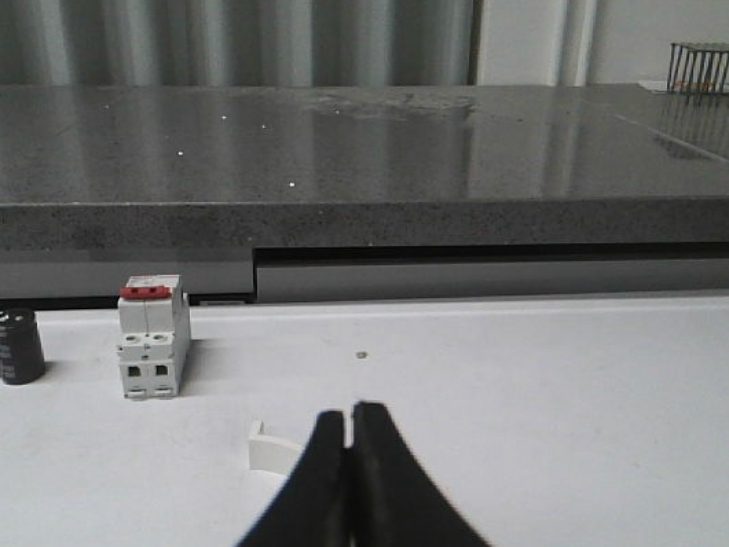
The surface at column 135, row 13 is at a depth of 1.007 metres.
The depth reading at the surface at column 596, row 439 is 0.430 metres.
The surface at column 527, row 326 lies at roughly 0.563 metres from the camera.
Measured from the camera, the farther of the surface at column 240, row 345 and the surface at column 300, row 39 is the surface at column 300, row 39.
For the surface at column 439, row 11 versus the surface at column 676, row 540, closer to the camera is the surface at column 676, row 540.
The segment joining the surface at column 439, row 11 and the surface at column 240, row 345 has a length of 0.749 metres.
